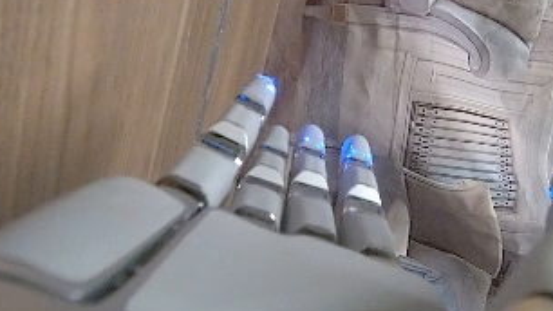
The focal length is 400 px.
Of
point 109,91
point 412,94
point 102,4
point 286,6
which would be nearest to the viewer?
point 102,4

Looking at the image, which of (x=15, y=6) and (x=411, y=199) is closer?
(x=15, y=6)

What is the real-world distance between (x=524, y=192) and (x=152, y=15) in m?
0.57

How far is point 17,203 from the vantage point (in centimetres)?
20.5

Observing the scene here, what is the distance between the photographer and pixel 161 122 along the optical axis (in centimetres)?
32.9

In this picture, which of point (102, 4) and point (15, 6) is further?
point (102, 4)

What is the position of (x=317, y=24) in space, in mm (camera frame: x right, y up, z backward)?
(65, 181, -599)

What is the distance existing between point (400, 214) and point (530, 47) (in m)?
0.32

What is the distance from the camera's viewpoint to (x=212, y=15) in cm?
36.3

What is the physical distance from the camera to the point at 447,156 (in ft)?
1.86

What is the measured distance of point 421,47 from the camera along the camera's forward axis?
0.55 metres

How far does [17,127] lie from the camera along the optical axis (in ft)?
0.62

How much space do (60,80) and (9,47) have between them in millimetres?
33

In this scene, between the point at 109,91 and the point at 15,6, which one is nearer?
the point at 15,6

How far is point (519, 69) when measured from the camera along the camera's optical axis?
57.7 centimetres

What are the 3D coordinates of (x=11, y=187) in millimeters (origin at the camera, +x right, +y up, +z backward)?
(-108, -12, -198)

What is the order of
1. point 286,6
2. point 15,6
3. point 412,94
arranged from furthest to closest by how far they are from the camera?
point 286,6 → point 412,94 → point 15,6

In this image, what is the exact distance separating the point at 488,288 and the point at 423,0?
47.4cm

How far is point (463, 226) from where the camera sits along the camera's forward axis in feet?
2.00

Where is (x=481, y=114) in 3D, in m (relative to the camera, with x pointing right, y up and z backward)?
(0.317, 0.057, -0.572)

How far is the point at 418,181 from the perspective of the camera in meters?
0.59

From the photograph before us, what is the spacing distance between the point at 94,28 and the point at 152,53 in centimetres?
6.6

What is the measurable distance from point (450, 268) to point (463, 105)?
28.3cm
